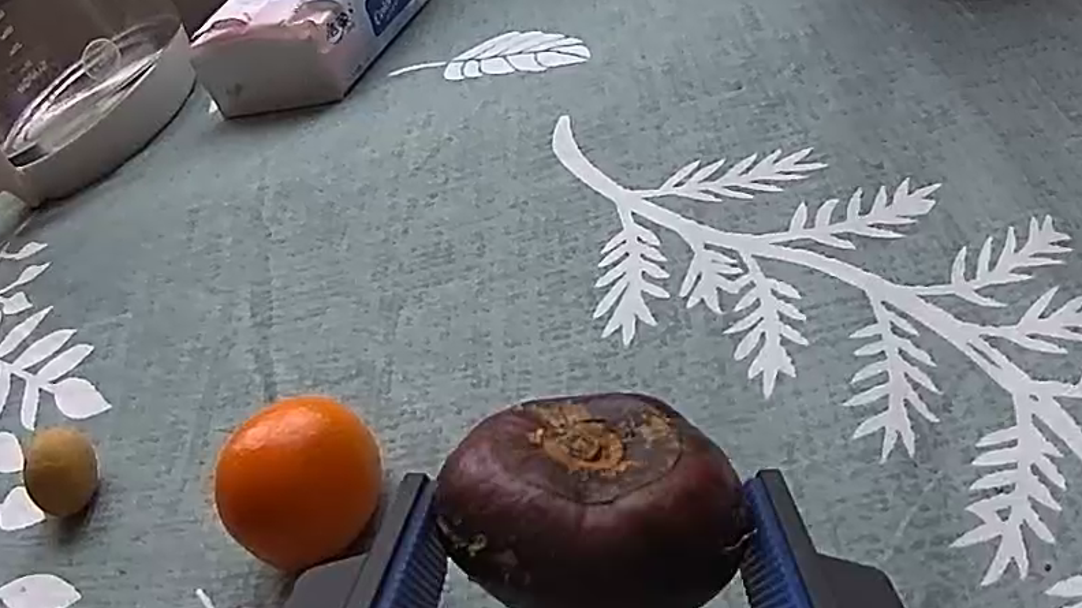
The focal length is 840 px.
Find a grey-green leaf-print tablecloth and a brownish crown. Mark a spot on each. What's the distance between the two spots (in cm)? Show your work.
Grey-green leaf-print tablecloth: at (873, 59), depth ≈ 26.9 cm
Brownish crown: at (586, 446), depth ≈ 11.4 cm
Gap across the image ≈ 13.7 cm
Depth gap = 26.9 - 11.4 = 15.5 cm
Total distance = sqrt(gap across the image^2 + depth gap^2) = sqrt(13.7^2 + 15.5^2) = 20.7 cm
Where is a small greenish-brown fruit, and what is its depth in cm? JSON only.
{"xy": [59, 466], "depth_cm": 21.7}
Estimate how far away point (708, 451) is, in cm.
11.4
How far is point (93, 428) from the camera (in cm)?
25.4
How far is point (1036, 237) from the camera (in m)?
0.190
